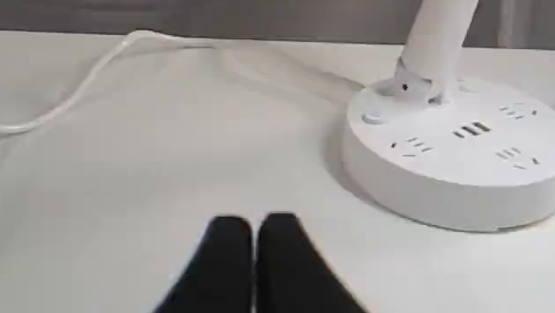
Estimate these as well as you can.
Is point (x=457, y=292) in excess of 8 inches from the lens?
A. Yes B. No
A
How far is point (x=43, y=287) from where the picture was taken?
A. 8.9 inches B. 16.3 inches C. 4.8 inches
B
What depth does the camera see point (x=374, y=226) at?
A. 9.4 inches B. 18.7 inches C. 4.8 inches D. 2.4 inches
B
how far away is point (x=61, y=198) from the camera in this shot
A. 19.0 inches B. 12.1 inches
A
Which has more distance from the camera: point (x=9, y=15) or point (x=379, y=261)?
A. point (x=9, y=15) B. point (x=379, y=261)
A
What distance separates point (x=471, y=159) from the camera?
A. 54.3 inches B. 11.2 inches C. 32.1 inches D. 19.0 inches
D
